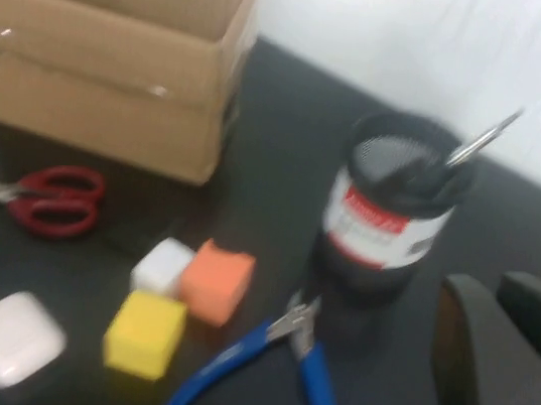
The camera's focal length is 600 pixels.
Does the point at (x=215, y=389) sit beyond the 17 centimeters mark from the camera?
yes
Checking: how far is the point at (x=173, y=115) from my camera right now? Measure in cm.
approx. 44.6 centimeters
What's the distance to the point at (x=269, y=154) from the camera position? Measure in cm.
approx. 53.7 centimeters
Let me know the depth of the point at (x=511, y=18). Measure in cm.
approx. 50.7 centimeters
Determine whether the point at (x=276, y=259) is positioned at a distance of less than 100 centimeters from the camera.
yes
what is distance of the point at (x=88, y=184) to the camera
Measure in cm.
approx. 47.4 centimeters
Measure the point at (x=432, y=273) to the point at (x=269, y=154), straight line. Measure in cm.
approx. 17.1 centimeters
